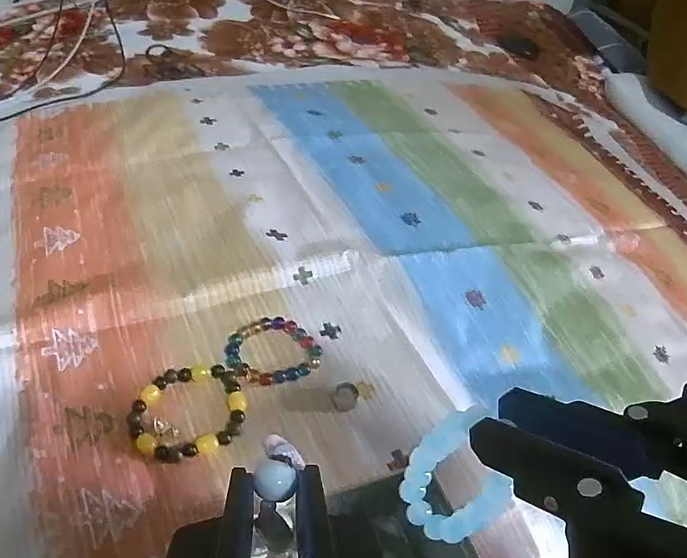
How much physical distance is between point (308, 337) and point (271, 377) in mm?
44

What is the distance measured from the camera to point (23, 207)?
1.411ft

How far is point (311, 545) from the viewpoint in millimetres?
83

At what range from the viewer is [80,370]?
1.048ft

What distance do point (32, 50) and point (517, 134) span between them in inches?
30.85

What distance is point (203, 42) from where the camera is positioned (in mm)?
763

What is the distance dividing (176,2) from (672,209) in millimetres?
915

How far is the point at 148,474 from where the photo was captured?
0.278 m

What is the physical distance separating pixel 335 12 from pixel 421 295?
0.715m

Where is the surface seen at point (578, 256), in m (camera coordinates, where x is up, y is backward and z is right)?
(0.033, -0.541, 0.268)

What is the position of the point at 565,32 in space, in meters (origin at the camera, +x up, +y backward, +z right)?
(0.604, -1.055, 0.544)

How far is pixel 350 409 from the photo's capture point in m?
0.342

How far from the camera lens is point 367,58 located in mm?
848

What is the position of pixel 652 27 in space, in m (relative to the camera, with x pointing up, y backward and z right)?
(0.600, -0.918, 0.718)

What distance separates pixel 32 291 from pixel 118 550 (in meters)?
0.231

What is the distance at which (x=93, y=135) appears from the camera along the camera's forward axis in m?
0.534

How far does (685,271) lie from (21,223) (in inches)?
31.11

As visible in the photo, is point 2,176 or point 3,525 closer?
point 3,525

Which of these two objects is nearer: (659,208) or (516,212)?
(516,212)

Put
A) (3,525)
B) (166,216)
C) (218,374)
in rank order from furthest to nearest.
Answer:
1. (166,216)
2. (218,374)
3. (3,525)

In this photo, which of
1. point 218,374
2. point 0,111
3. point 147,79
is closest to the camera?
point 218,374

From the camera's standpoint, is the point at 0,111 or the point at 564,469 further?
the point at 0,111

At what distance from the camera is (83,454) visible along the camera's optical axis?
0.273m
